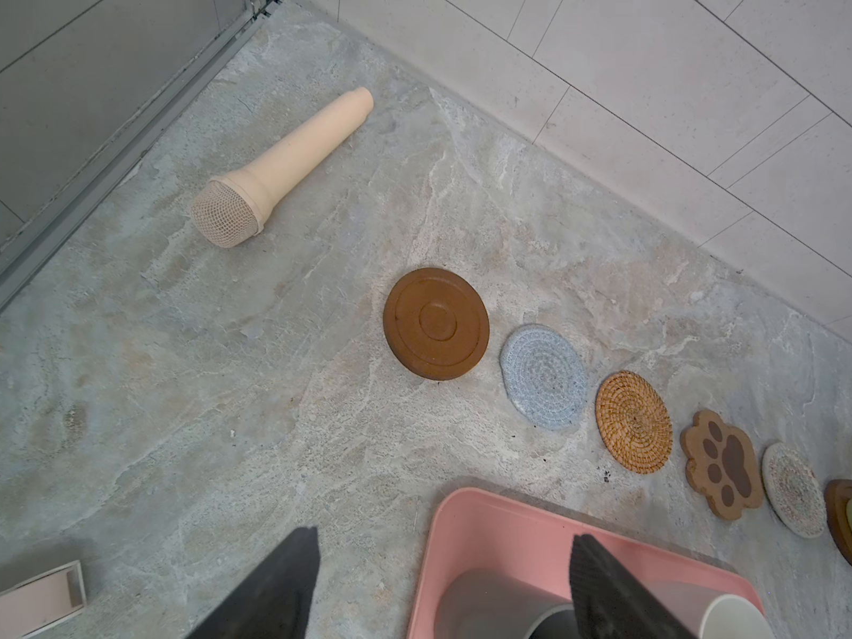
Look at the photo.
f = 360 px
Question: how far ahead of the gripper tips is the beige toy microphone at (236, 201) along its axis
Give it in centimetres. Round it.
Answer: about 24 cm

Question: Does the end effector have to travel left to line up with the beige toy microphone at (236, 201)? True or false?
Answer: true

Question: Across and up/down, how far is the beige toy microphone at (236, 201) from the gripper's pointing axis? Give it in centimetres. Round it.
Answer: 17 cm left, then 5 cm up

